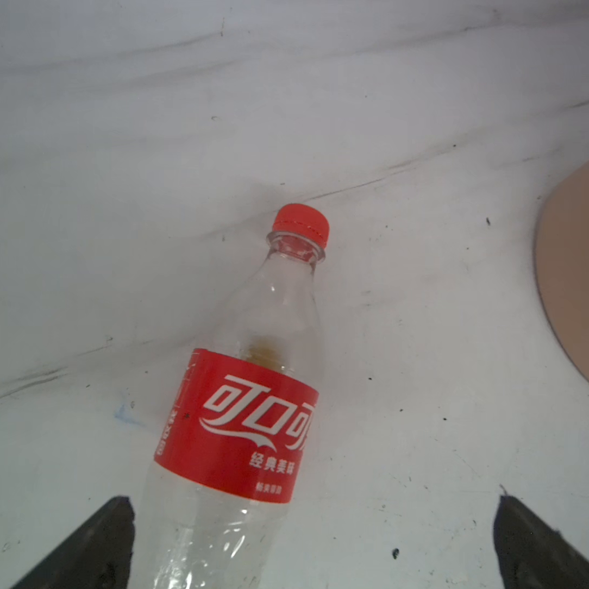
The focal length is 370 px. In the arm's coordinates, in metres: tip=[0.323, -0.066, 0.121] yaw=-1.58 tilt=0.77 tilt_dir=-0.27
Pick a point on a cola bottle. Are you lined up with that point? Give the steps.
Cola bottle: pixel (233, 428)
Where the gripper would land if lowered vertically: (265, 478)
Error right in the image ≈ -0.013 m
Error up in the image ≈ 0.018 m
Image right, in the arm's axes = (cos(yaw), sin(yaw)) = (cos(-1.58), sin(-1.58)) = (-0.009, -1.000)
Image up, in the arm's axes = (-sin(yaw), cos(yaw)) = (1.000, -0.009)
Move = error right × image right + error up × image up = -0.013 × (-0.009, -1.000) + 0.018 × (1.000, -0.009) = (0.018, 0.013) m
Goal = tip + move = (0.323, -0.066) + (0.018, 0.013) = (0.341, -0.053) m
Length of the move = √(0.018² + 0.013²) = 0.022 m
Lined up (within 0.02 m)? 0.022 ≥ 0.02, so no
